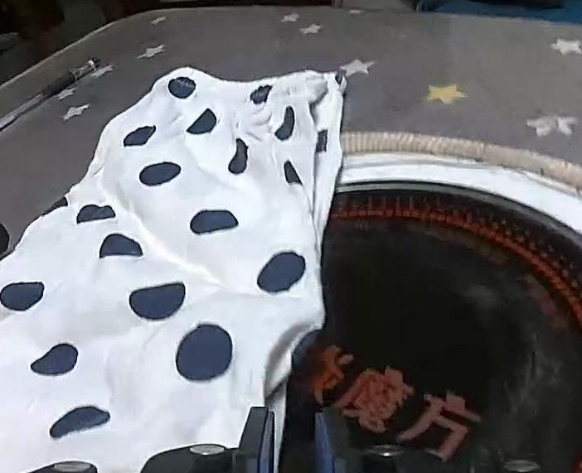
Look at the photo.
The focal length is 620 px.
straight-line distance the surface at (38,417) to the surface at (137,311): 51 mm
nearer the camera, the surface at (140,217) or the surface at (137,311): the surface at (137,311)
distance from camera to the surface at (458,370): 200 mm
